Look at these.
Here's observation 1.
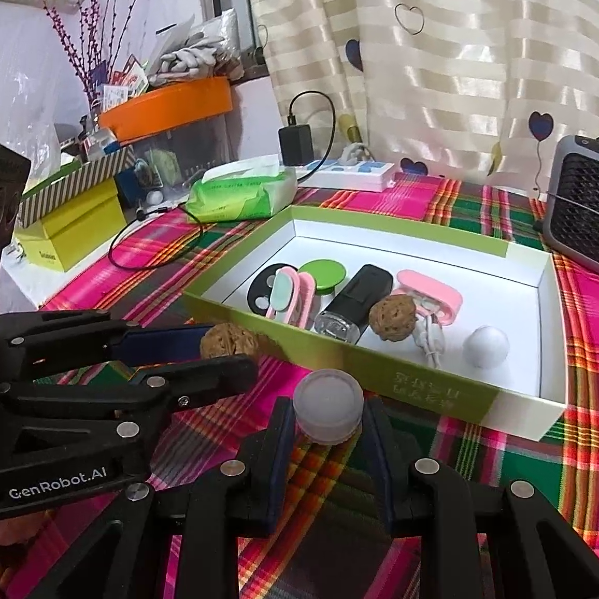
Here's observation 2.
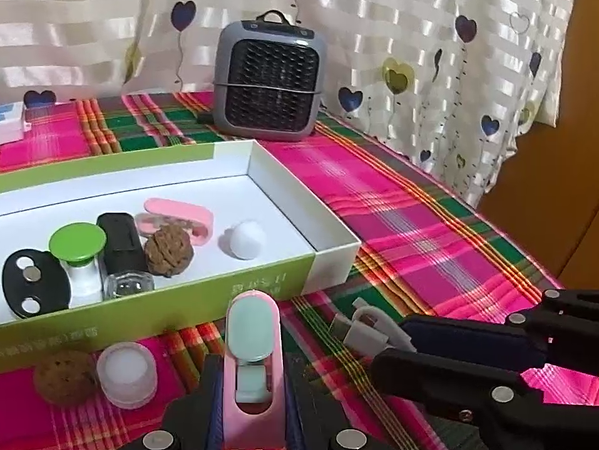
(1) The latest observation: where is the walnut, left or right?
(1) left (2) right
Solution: (1)
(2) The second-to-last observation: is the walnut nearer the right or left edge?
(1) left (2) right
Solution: (2)
